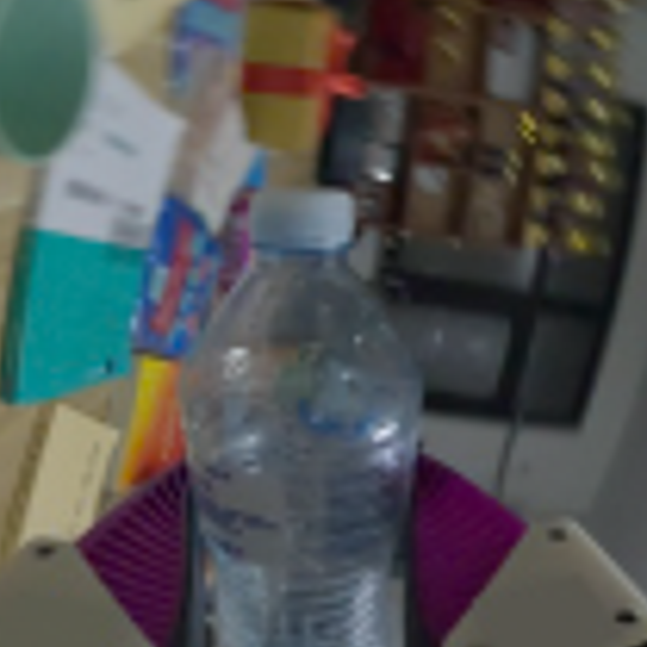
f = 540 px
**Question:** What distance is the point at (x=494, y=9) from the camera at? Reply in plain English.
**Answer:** The camera is separated from the point at (x=494, y=9) by 2.71m.

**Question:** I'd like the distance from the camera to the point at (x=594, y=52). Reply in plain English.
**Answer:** The point at (x=594, y=52) lies at roughly 2.77m from the camera.

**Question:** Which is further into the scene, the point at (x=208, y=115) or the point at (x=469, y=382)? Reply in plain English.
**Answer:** Looking at the point at (x=208, y=115) and the point at (x=469, y=382), the one further back is the point at (x=469, y=382).

